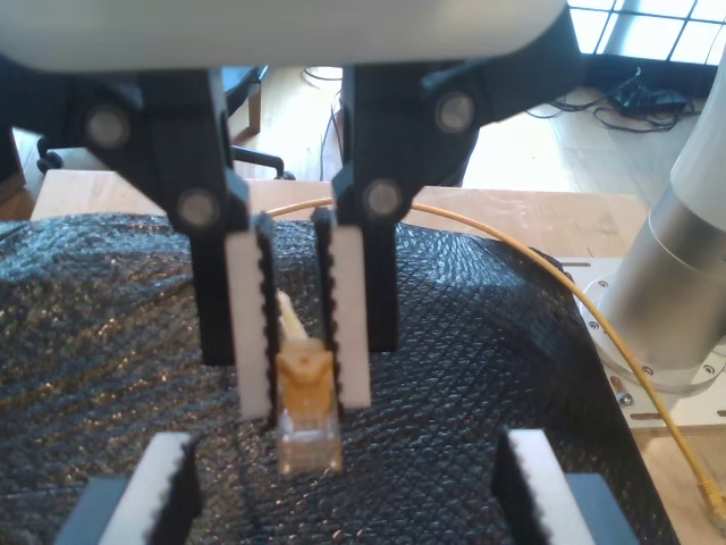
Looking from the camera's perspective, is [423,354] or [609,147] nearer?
[423,354]

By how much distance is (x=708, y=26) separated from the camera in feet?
9.08

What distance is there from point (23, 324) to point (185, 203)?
14.04 inches

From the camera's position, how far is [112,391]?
1.353 feet

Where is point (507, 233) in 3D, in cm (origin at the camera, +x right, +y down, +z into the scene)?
(14.6, -4.5, 70.4)

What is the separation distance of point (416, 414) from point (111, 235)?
0.25 meters

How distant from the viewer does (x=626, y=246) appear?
28.29 inches

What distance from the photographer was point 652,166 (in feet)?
8.34

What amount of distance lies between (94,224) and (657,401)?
0.43m

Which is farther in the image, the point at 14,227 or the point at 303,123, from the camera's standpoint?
the point at 303,123

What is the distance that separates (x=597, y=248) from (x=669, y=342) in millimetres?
173

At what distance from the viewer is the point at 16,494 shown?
0.36m

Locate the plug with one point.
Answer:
(307, 436)

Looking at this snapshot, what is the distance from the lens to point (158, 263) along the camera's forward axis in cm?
48.3

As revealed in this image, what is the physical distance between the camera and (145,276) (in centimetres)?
47.4

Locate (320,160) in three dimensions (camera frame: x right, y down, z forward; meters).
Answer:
(-0.137, -0.366, 2.163)

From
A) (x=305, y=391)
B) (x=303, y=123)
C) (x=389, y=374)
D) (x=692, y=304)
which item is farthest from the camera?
(x=303, y=123)

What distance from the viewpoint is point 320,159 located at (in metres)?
2.17
